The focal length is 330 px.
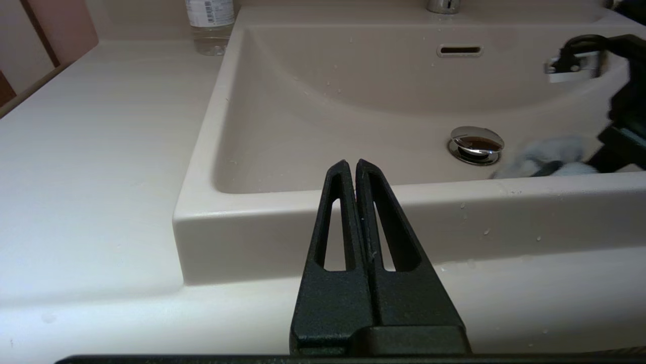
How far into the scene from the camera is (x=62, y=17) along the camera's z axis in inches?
19.53

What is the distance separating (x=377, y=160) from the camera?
40.2cm

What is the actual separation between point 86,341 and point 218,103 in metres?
0.167

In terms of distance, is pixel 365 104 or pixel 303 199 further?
pixel 365 104

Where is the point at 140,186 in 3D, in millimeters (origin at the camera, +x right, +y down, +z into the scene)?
(-148, 0, 264)

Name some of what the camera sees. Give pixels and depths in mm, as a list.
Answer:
- sink basin (303, 222): 173 mm

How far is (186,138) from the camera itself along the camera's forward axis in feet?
1.040

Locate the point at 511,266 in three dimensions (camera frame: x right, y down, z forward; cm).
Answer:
(12.1, 5.1, 20.7)

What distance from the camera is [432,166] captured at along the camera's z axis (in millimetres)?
410

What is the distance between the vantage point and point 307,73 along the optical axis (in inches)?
17.84

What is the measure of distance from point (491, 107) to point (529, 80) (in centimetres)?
6.6

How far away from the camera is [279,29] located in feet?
1.395

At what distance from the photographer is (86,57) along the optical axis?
458 millimetres

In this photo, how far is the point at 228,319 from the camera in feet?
0.593

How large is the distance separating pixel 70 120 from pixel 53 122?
0.015 metres

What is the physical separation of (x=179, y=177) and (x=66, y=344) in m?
0.138

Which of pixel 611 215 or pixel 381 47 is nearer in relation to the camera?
pixel 611 215

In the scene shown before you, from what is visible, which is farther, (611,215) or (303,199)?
(611,215)
